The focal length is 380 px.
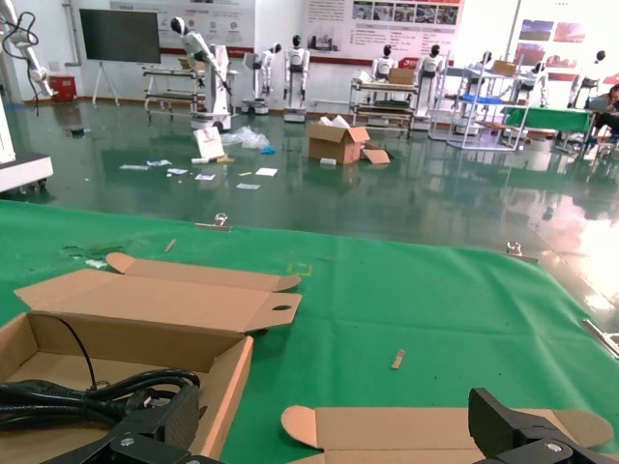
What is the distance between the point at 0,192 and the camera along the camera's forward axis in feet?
8.39

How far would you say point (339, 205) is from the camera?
10.179 ft

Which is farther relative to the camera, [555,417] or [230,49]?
[230,49]

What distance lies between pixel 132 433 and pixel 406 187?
3.66 m

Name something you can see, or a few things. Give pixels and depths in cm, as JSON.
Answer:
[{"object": "wide box", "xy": [146, 301], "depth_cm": 46.4}]

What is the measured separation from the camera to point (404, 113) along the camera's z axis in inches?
210.25

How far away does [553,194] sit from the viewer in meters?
3.64

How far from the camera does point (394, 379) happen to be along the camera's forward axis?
0.42 m

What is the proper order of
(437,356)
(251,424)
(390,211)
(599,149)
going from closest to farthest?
(251,424) < (437,356) < (390,211) < (599,149)

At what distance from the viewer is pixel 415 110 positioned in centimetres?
538.3

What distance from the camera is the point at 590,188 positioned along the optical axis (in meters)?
3.85

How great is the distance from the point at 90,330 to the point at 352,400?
0.29 metres

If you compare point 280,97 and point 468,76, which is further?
point 280,97

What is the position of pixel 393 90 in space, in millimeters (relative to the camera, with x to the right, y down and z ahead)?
(1127, -1993, 5220)

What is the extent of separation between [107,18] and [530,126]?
19.782 ft

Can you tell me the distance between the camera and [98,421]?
329mm

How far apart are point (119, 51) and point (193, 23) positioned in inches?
47.88

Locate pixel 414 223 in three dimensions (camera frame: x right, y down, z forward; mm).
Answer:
(779, -81, 2872)
